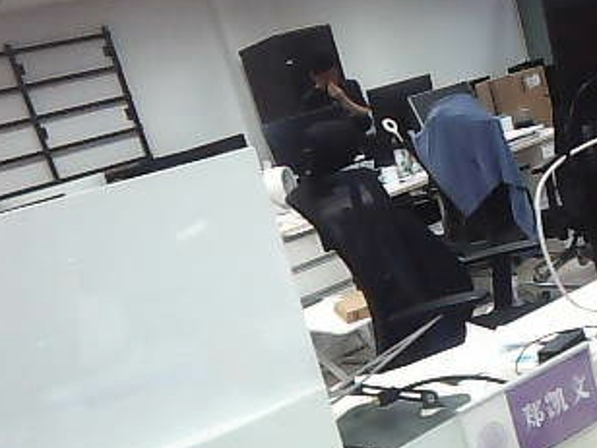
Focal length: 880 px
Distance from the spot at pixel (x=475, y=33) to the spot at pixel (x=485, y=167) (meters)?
3.43 meters
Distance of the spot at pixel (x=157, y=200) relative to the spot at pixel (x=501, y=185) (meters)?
3.07 meters
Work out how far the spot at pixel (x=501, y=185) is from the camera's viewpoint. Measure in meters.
3.72 meters
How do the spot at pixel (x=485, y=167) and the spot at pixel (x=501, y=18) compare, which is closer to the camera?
the spot at pixel (x=485, y=167)
